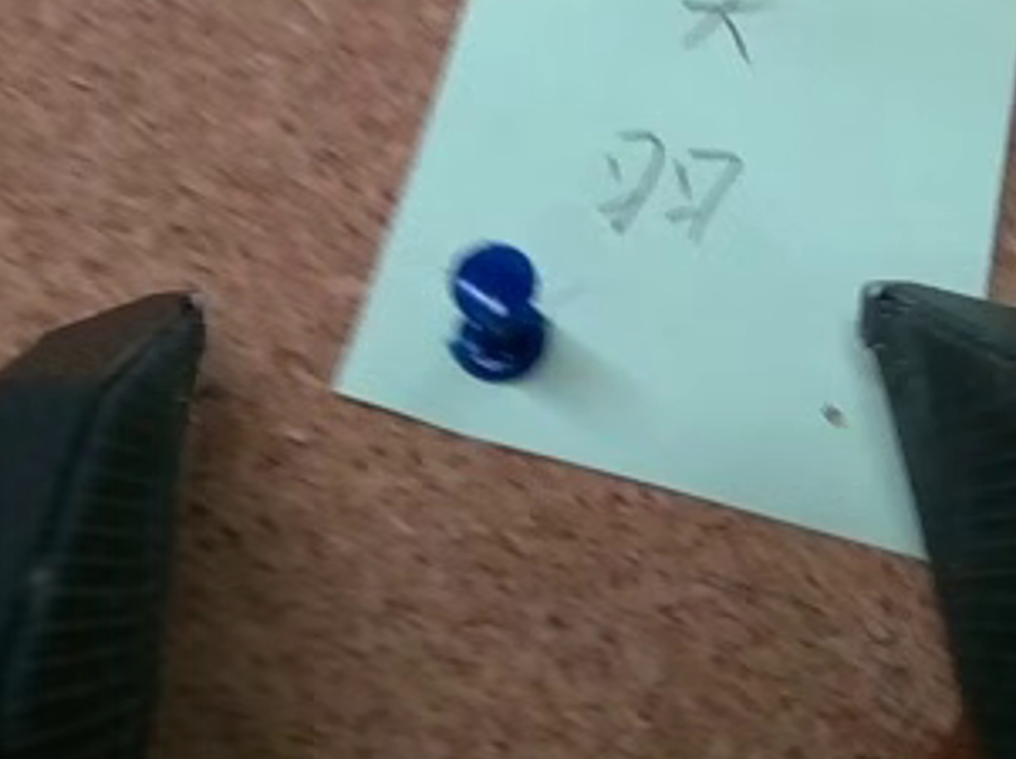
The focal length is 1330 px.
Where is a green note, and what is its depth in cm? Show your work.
Position in the image: (751, 200)
Edge pixels: (451, 50), (1001, 200)
Apparent size = √((1001 - 451)² + (200 - 50)²) = 570 px
True size ≈ 5.3 cm
Depth = focal length × true size / apparent size = 1330 × 5.3 / 570 = 12.4 cm
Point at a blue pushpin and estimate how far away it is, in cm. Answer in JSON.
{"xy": [491, 315], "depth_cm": 10.3}
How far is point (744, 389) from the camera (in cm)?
11.0
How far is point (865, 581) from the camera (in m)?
0.102
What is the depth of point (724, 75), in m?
0.127
